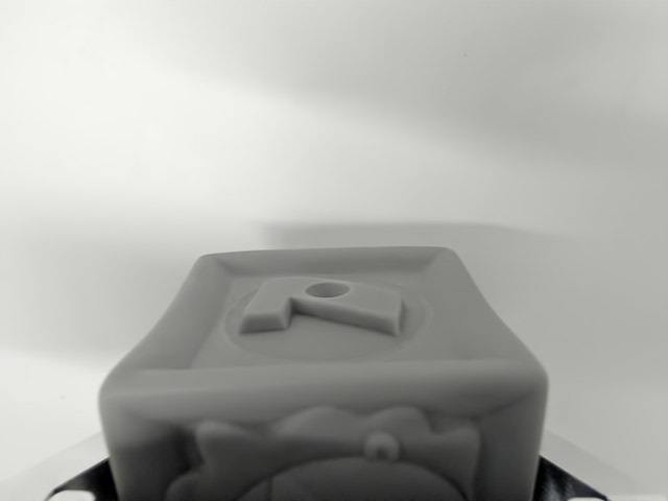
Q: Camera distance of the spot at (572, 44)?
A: 121 mm
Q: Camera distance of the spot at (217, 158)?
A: 131 mm
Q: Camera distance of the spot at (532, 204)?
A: 132 mm
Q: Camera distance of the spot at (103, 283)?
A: 140 mm
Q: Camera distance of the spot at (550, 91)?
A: 124 mm
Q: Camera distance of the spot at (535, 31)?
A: 121 mm
